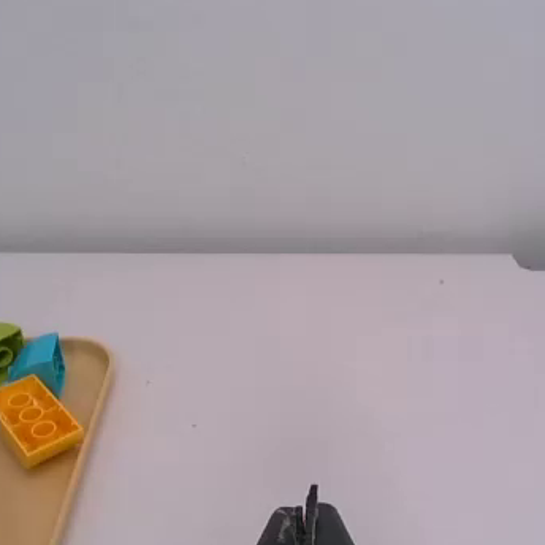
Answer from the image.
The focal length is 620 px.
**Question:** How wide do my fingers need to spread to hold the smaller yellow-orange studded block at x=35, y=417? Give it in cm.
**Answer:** About 3.5 centimetres.

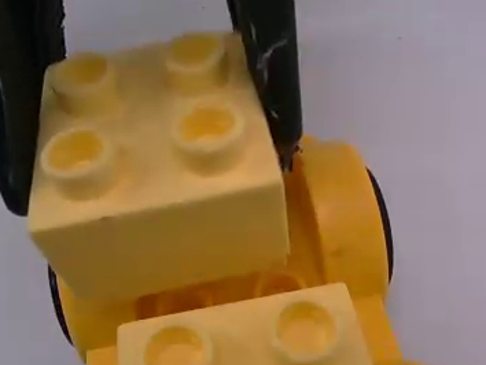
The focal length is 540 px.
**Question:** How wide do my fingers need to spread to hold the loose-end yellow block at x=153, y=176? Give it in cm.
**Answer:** About 3.1 centimetres.

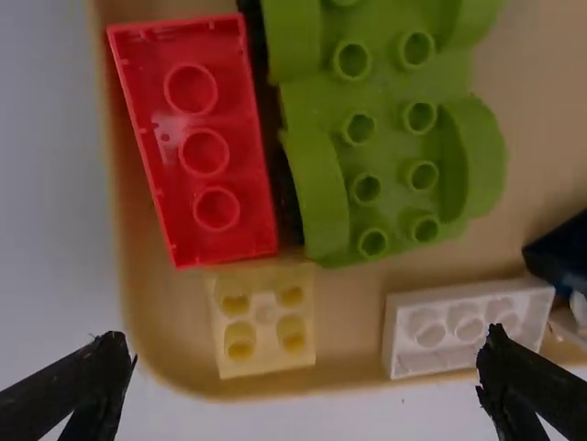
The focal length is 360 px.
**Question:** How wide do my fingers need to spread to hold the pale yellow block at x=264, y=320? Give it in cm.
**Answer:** About 3.2 centimetres.

